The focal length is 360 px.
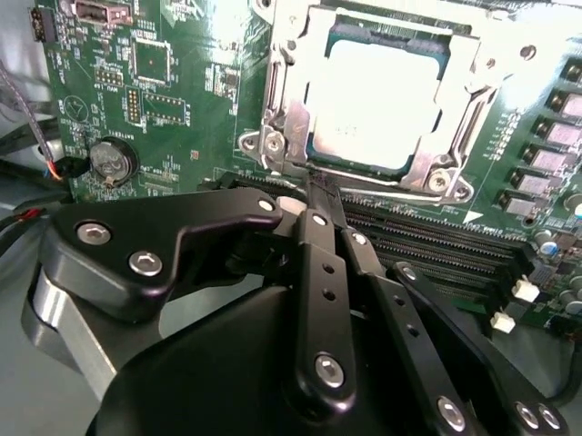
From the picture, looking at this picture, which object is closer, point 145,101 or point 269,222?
point 269,222

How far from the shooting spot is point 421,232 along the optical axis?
16.3 cm

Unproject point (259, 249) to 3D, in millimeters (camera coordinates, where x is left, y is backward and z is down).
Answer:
(9, -111, 10)

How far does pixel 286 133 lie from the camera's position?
5.77 inches

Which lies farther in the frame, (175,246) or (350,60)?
(350,60)

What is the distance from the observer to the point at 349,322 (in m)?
0.08

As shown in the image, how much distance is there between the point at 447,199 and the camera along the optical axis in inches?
6.00

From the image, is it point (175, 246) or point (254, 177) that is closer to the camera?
point (175, 246)

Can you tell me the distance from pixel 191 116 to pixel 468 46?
0.11m

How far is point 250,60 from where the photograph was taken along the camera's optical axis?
0.463 feet

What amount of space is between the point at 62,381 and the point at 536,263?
18.6 centimetres

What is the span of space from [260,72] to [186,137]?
4.6 cm

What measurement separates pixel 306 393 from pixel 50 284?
55 millimetres

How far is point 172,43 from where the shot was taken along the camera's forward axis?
144mm

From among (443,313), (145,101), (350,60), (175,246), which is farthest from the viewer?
(145,101)

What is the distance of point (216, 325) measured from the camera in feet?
0.23

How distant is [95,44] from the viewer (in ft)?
0.49

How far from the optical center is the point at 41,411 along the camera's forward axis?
11.6 centimetres

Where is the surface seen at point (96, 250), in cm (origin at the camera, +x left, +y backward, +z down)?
(3.8, -7.0, 0.7)

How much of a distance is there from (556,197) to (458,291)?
58mm

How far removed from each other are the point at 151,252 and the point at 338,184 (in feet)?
0.31

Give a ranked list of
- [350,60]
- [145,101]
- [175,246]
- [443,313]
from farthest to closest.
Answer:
1. [145,101]
2. [350,60]
3. [443,313]
4. [175,246]

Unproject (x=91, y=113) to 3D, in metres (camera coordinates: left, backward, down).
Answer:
(0.093, -0.167, -0.048)
